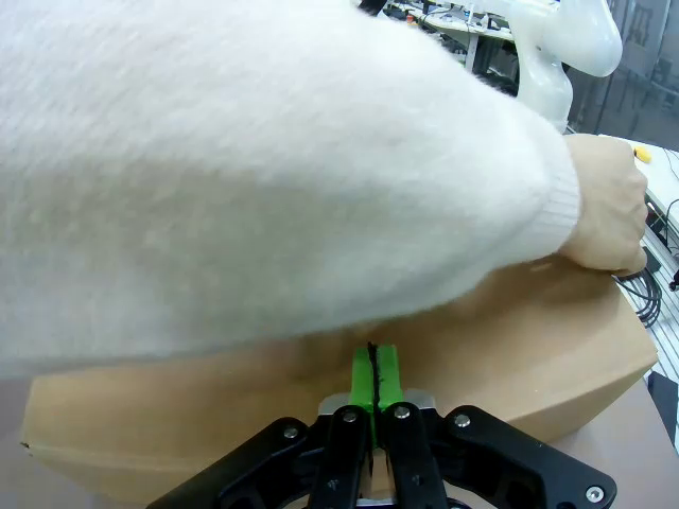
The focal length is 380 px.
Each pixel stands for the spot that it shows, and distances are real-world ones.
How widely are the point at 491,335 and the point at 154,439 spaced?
0.165 metres

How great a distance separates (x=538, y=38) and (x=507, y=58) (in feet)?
6.918

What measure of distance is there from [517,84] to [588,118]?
1699 millimetres

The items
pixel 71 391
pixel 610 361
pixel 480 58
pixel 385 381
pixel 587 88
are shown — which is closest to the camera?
pixel 385 381

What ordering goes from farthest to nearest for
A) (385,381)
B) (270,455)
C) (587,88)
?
1. (587,88)
2. (385,381)
3. (270,455)

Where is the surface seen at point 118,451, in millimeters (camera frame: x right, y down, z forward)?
(-92, 81, 129)

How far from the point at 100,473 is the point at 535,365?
218 mm

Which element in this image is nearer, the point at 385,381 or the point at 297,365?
the point at 385,381

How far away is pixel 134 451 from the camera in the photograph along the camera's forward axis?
0.426 feet

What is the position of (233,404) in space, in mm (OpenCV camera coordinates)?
(-43, 62, 150)

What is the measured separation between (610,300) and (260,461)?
0.226 m

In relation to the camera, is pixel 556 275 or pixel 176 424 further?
pixel 556 275

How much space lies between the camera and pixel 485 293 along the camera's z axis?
0.657ft

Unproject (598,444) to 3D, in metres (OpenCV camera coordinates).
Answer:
(0.210, 0.149, 0.229)

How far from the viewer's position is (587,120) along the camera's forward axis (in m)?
2.870

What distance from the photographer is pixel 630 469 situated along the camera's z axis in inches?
8.22

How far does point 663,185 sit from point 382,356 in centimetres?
105.0

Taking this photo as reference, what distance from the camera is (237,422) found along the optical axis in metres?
0.145

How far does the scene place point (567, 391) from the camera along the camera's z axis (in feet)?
0.525

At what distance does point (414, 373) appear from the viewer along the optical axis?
16.6 centimetres

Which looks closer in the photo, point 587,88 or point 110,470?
point 110,470

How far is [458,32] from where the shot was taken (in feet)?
5.865

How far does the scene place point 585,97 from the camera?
2790mm
